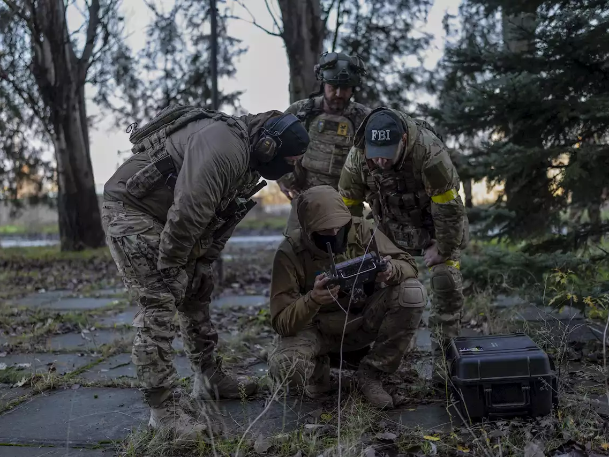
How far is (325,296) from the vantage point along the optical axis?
3.09m

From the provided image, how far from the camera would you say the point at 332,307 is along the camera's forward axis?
3524mm

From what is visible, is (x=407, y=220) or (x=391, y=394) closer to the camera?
(x=391, y=394)

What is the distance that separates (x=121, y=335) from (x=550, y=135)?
13.8 feet

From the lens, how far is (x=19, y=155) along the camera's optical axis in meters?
14.1

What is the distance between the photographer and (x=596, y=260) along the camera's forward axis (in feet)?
15.4

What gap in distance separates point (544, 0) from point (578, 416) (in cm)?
392

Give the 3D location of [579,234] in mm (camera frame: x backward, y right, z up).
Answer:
(-5158, 2399, -56)

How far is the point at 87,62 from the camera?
11.3 m

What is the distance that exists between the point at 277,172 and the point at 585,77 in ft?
10.7

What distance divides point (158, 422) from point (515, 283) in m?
3.55

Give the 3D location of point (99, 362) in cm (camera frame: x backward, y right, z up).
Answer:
(-432, -152, -100)

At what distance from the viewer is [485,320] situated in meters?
4.99

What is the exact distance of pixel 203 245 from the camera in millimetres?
3316

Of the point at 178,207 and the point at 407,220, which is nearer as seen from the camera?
the point at 178,207

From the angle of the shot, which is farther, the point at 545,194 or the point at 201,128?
the point at 545,194

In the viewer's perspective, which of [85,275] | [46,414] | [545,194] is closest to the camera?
[46,414]

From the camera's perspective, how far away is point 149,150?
3063 millimetres

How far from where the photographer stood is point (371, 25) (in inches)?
380

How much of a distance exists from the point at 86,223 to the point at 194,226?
9.39 m

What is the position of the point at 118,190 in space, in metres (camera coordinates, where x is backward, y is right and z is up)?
(-3.02, -0.97, 0.19)

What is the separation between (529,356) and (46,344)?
12.5 feet

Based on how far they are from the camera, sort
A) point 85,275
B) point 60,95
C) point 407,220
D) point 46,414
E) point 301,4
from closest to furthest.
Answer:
point 46,414, point 407,220, point 301,4, point 85,275, point 60,95
